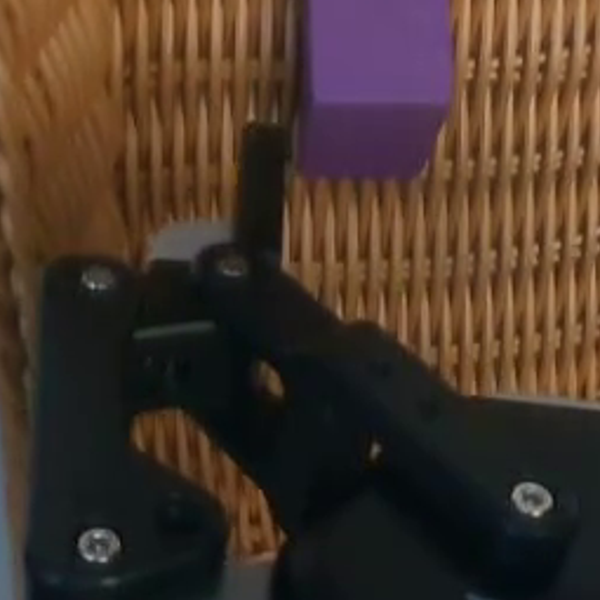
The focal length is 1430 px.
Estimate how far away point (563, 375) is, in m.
0.378
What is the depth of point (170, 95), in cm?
32.2
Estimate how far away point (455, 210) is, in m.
0.349
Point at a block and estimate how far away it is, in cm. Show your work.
Position in the image: (377, 36)
Opposite edges: (304, 44), (452, 47)
Size in the image = √((452 - 304)² + (47 - 44)²) = 148 px
Physical size ≈ 3.1 cm
Distance from the camera = focal length × physical size / size in the image = 1430 × 3.1 / 148 = 30.0 cm
